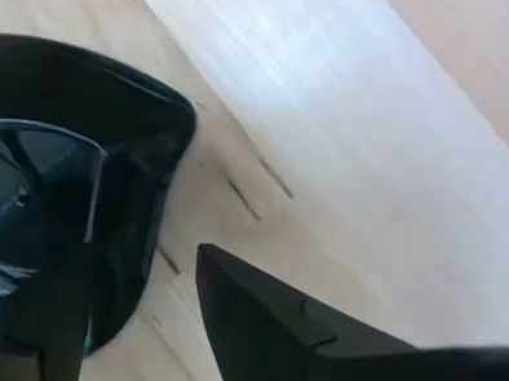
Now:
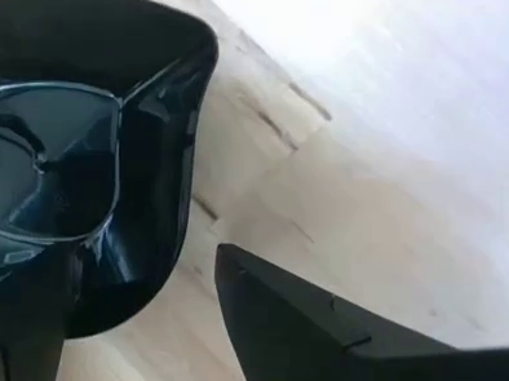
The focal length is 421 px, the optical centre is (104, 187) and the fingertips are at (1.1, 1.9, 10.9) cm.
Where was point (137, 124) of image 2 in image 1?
[115, 175]
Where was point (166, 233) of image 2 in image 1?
[130, 278]
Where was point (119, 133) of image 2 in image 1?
[98, 180]
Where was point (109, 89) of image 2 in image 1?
[94, 139]
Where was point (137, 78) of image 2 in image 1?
[121, 137]
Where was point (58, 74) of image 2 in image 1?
[49, 118]
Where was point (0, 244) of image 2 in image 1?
out of view
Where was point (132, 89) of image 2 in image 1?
[115, 144]
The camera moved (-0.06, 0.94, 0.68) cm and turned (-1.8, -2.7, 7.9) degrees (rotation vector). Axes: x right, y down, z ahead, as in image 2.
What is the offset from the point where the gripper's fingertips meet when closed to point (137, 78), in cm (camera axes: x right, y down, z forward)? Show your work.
Same point in image 1: (121, 137)
Lens distortion: small
Corrected for the turn = (121, 137) rotated by (1.8, 2.7, -7.9) degrees = (133, 120)
Disparity in y = 120 - 78 = 42 px
Pixels from centre = 120 - 187 = -67 px
Depth = (focal length * move down - pixels from centre * move ahead) / disparity = (421 * 0.94 - (-67) * 0.68) / 42 = (395.74 - (-45.56)) / 42 = 441.3 / 42 = 10.5 cm
Right of the camera = (x - centre x) * depth / focal length = (137 - 104) * 10.5 / 421 = 0.8 cm
Down from the camera = (y - centre y) * depth / focal length = (78 - 187) * 10.5 / 421 = -2.7 cm
From the fingertips = (right, down, depth) - fingertips = (0.8, -2.7, 10.5) - (1.1, 1.9, 10.9) = (-0.3, -4.6, -0.4) cm
Between the fingers? no
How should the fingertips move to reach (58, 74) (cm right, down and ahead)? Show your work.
Same point in image 1: (49, 118)
Lens distortion: small
Corrected for the turn = (49, 118) rotated by (1.8, 2.7, -7.9) degrees = (59, 112)
Disparity in y = 112 - 74 = 38 px
Pixels from centre = 112 - 187 = -75 px
Depth = (focal length * move down - pixels from centre * move ahead) / disparity = (421 * 0.94 - (-75) * 0.68) / 38 = (395.74 - (-51)) / 38 = 446.74 / 38 = 11.8 cm
Right of the camera = (x - centre x) * depth / focal length = (58 - 104) * 11.8 / 421 = -1.3 cm
Down from the camera = (y - centre y) * depth / focal length = (74 - 187) * 11.8 / 421 = -3.2 cm
From the fingertips = (right, down, depth) - fingertips = (-1.3, -3.2, 11.8) - (1.1, 1.9, 10.9) = (-2.4, -5.1, 0.9) cm
Between the fingers? no
